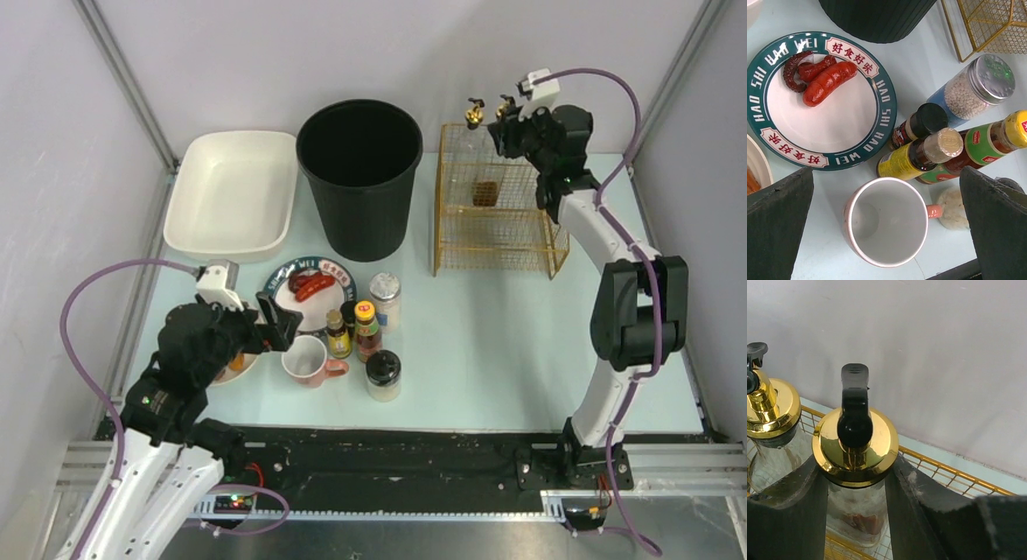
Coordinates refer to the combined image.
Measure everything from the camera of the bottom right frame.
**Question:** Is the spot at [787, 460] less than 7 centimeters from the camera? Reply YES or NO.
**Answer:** NO

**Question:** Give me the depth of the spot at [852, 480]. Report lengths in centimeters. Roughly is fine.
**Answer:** The depth is 10 centimeters.

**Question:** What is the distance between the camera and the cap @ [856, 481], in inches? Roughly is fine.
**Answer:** Depth: 4 inches.

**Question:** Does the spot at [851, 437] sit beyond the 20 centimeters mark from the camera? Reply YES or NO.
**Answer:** NO

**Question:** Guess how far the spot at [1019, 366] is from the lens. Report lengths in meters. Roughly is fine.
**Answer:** Close to 0.31 meters.

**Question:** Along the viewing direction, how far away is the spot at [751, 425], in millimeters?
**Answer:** That's 116 millimeters.

